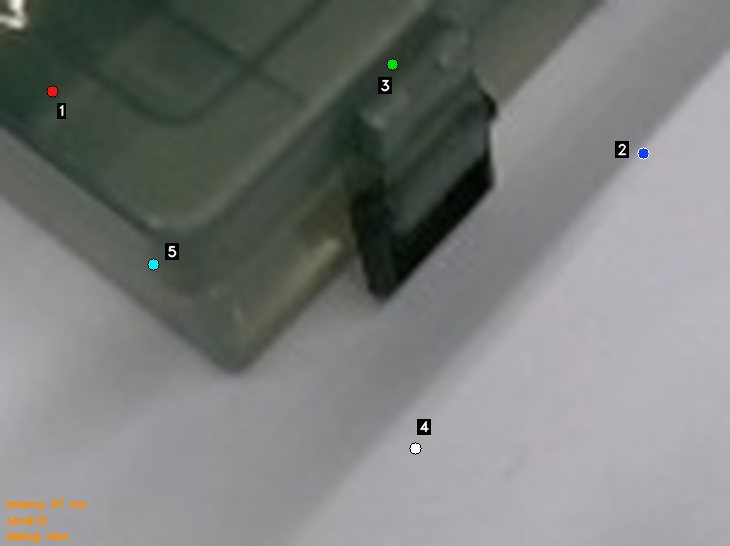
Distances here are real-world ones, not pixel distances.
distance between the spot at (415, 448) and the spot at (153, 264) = 5.0 cm
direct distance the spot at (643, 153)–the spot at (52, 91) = 9.7 cm
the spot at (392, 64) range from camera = 16.4 cm
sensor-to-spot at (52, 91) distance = 16.3 cm
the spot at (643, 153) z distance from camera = 20.5 cm
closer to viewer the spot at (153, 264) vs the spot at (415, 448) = The spot at (153, 264)
